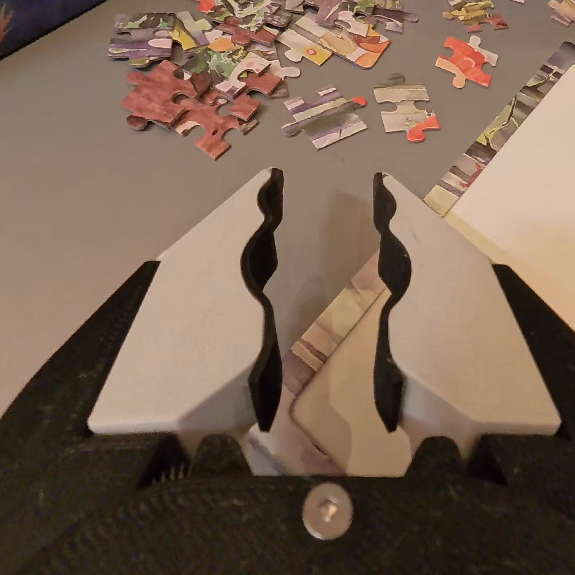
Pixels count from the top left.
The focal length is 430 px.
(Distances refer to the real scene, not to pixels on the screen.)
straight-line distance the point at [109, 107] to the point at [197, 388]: 18 centimeters
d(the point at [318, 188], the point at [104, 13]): 16 centimeters
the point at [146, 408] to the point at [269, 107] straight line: 18 centimeters
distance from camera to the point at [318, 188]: 20 centimeters
